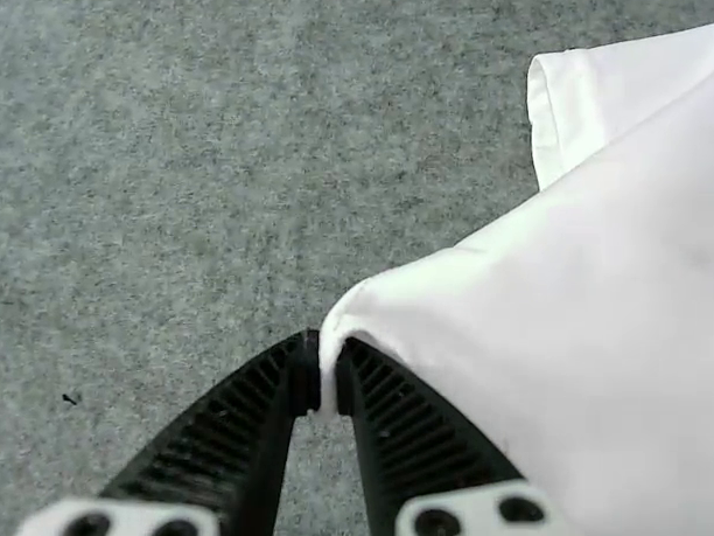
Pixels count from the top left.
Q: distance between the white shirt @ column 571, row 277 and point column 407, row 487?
The Euclidean distance from the white shirt @ column 571, row 277 to point column 407, row 487 measures 10.1 cm.

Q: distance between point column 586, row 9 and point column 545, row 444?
The Euclidean distance from point column 586, row 9 to point column 545, row 444 measures 16.9 cm.

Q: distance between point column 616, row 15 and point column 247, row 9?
The Euclidean distance from point column 616, row 15 to point column 247, row 9 measures 16.4 cm.

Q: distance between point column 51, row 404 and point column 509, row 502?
The Euclidean distance from point column 51, row 404 to point column 509, row 502 measures 21.6 cm.

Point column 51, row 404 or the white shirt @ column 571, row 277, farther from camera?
In terms of distance to the camera, between point column 51, row 404 and the white shirt @ column 571, row 277 the larger belongs to point column 51, row 404.

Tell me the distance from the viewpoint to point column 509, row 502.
The estimated depth of point column 509, row 502 from the camera is 7.8 cm.

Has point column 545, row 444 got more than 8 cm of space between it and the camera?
yes

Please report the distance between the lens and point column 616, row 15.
The range from the camera to point column 616, row 15 is 21.0 cm.

